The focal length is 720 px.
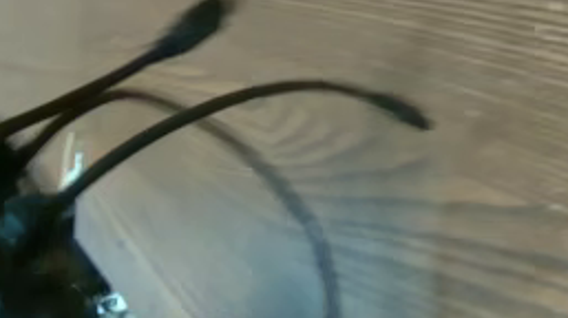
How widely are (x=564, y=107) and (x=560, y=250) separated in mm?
57

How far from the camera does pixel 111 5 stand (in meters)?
0.818

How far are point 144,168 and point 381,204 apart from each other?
38.7cm

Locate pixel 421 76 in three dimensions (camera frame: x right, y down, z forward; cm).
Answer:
(6.8, -4.1, 35.1)

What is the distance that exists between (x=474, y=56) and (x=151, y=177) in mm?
438

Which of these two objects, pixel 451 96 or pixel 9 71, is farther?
pixel 9 71

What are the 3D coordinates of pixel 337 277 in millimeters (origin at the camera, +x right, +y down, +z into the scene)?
(32, 69, 414)

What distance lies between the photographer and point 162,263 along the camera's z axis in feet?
2.207

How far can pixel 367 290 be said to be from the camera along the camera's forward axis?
1.270 ft

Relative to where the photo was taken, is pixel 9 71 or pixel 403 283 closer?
pixel 403 283

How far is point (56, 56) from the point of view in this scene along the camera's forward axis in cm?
92.1

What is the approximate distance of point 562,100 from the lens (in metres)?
0.273

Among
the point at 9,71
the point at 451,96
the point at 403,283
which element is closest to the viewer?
the point at 451,96

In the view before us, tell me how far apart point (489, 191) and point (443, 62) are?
0.068 m

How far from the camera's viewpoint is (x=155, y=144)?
27.29 inches

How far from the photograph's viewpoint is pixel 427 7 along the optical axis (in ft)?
1.145

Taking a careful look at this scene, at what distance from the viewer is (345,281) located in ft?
1.336

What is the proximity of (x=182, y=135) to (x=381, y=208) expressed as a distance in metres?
0.291

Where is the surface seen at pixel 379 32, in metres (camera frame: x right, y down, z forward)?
(0.052, -0.067, 0.384)

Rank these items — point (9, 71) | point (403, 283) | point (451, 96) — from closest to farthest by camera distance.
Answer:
1. point (451, 96)
2. point (403, 283)
3. point (9, 71)

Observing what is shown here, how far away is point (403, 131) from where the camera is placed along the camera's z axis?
0.362 metres

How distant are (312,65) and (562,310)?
22.8cm
